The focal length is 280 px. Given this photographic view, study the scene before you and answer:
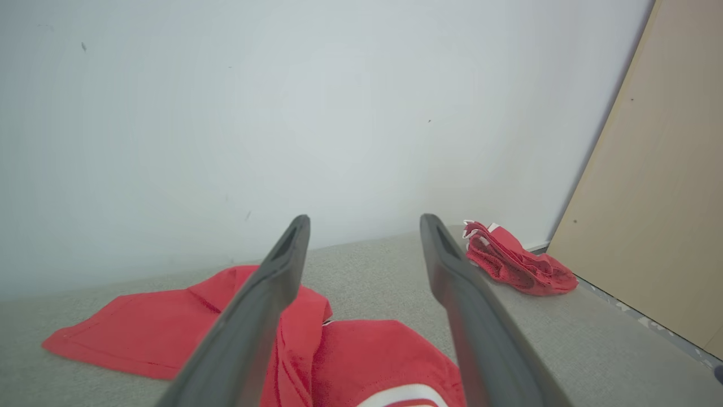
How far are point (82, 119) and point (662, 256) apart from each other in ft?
4.375

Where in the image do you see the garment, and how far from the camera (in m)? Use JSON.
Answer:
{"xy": [141, 321], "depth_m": 0.238}

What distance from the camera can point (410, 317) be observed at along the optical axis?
0.315 m

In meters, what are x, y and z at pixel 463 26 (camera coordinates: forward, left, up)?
(0.568, -0.213, 0.401)

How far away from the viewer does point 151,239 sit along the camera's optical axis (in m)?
0.435

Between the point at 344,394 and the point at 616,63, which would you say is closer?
the point at 344,394

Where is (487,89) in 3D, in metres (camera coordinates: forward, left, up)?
(0.674, -0.310, 0.315)

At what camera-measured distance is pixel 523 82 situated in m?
0.715

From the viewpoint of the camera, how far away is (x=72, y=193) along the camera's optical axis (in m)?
0.358

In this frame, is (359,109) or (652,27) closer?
(359,109)

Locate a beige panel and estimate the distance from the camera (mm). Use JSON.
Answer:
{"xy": [661, 198], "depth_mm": 749}

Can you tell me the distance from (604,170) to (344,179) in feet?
2.944

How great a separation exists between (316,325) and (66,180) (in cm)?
41.8

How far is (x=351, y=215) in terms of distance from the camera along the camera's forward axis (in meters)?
0.623

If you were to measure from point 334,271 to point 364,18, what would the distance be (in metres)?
0.430

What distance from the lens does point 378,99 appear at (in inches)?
21.29

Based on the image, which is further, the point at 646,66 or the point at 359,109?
the point at 646,66

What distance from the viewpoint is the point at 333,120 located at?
51.2cm

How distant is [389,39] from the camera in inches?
19.83
